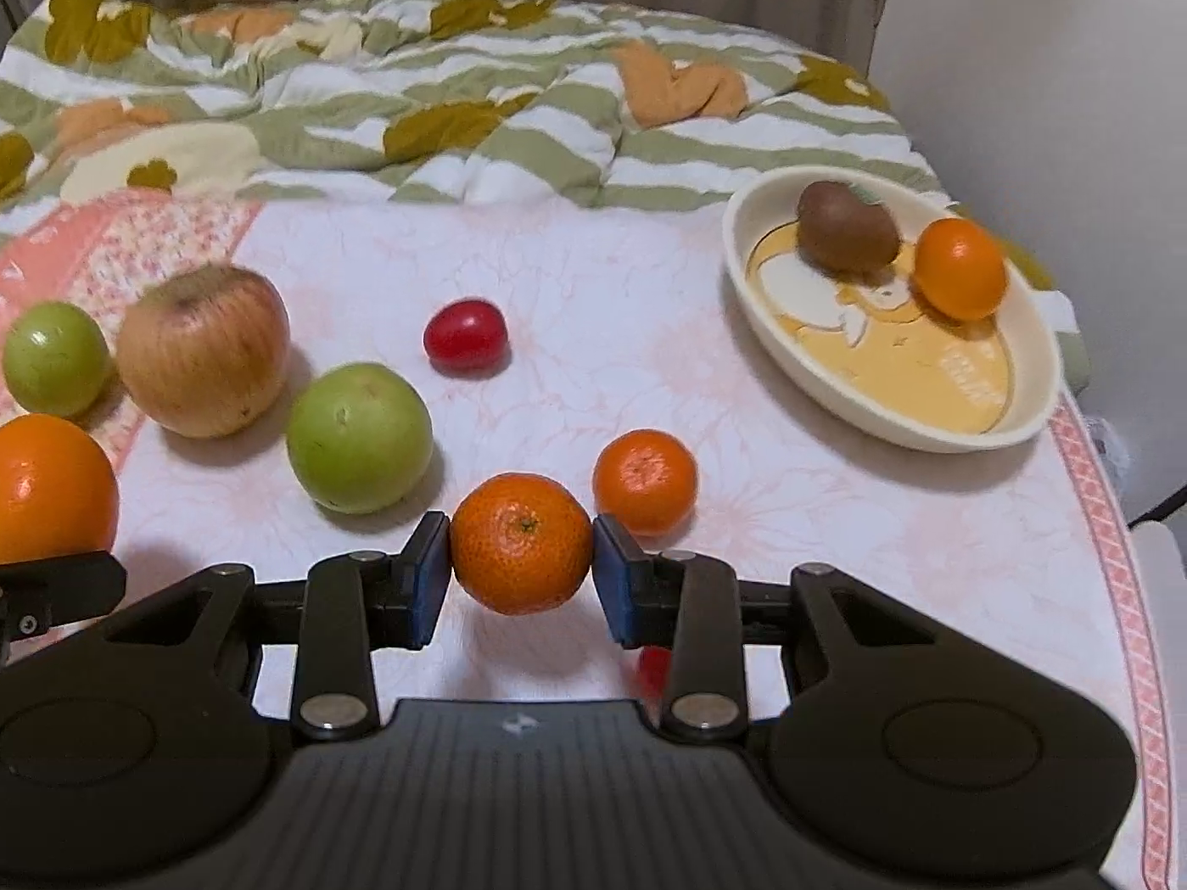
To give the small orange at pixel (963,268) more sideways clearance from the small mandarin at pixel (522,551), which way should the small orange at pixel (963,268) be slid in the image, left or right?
right
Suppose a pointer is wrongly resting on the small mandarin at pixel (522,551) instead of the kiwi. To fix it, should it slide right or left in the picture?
right
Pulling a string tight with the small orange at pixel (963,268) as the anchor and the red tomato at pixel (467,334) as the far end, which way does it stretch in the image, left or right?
left
